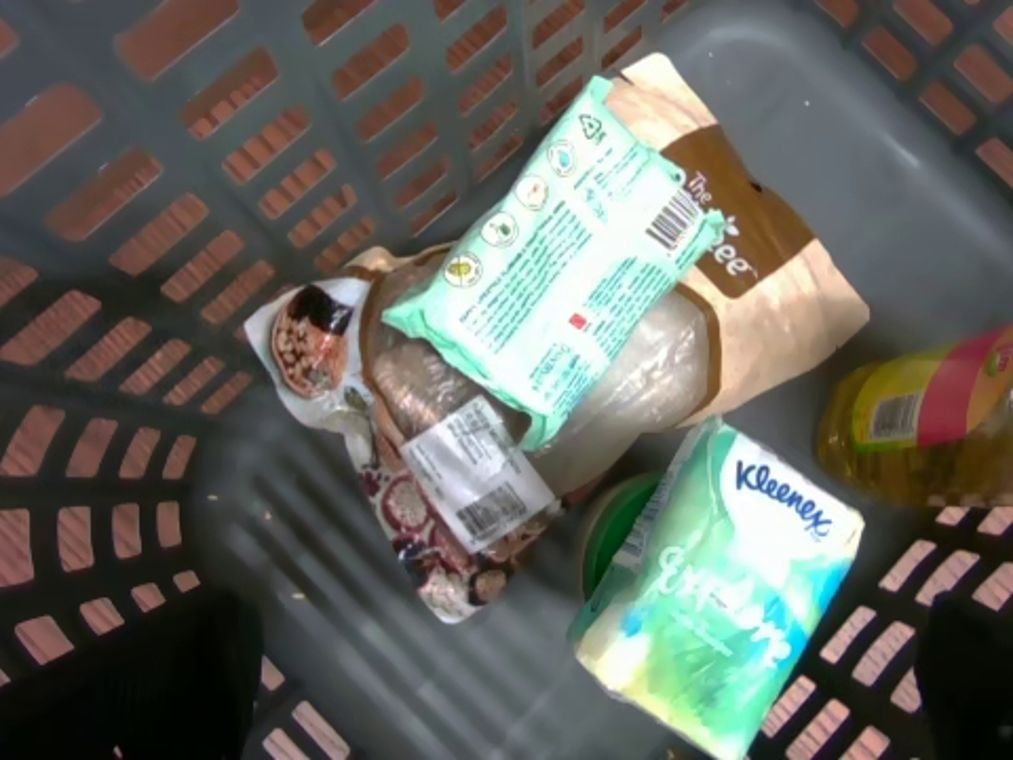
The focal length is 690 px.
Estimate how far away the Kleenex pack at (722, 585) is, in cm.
17.7
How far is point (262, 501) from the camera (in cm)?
27.8
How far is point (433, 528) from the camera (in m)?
0.265
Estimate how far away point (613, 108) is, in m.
0.285
